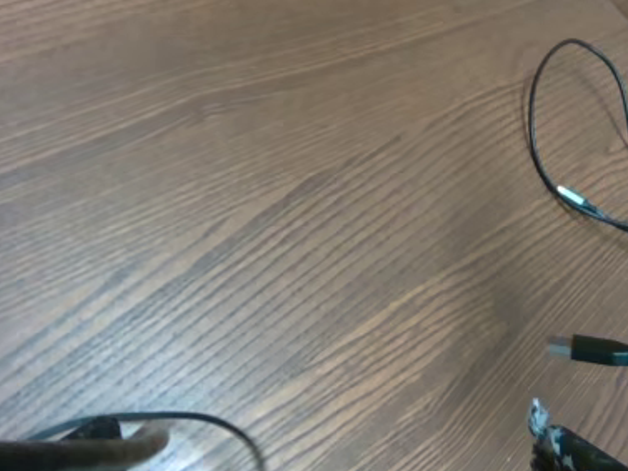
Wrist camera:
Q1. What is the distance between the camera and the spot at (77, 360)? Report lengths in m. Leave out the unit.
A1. 0.321

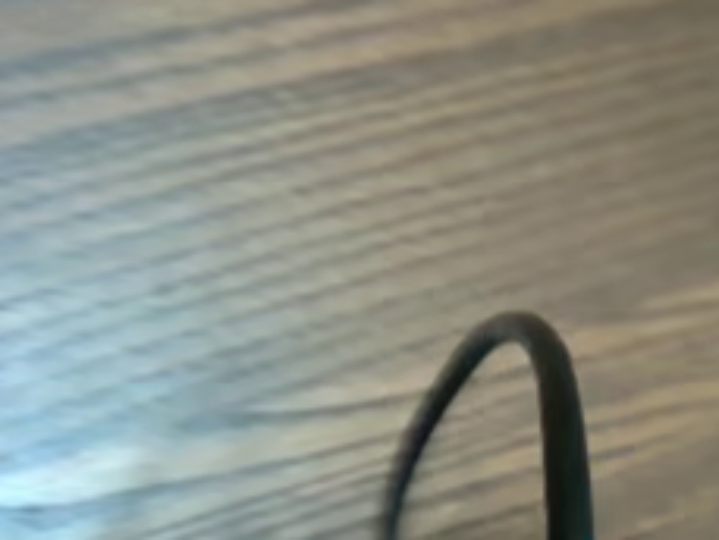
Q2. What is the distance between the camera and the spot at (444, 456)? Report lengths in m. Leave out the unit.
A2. 0.300

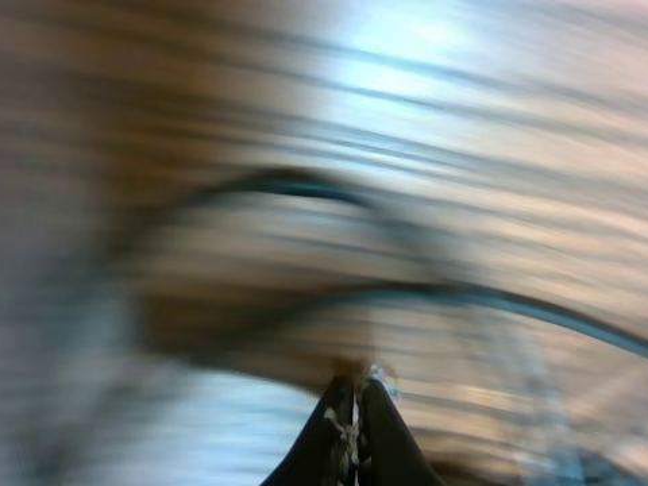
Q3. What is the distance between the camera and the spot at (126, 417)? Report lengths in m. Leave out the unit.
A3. 0.094

